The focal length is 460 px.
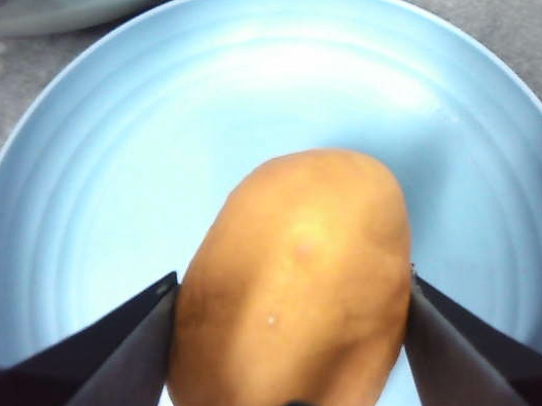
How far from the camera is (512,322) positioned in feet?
0.503

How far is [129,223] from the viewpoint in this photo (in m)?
0.173

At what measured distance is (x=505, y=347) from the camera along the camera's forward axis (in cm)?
8.9

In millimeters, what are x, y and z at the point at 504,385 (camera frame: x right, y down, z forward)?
(40, 32, 79)

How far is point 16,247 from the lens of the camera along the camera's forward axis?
16.7 cm

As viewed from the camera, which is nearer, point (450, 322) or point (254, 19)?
point (450, 322)

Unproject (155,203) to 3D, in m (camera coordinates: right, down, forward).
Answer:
(-0.042, 0.000, 0.173)

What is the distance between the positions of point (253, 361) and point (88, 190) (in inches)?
4.38

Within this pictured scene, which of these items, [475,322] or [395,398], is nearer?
[475,322]

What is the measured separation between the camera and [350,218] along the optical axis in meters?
0.102

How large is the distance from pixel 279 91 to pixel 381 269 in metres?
0.094

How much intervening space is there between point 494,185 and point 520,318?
4.5 centimetres

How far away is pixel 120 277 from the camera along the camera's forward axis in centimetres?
17.0

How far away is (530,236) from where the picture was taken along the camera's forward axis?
0.504 feet

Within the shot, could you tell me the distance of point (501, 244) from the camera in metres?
0.157

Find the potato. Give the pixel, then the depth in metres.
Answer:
(298, 279), 0.094 metres

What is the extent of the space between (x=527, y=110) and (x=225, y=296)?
0.380 feet

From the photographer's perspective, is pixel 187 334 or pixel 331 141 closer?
pixel 187 334
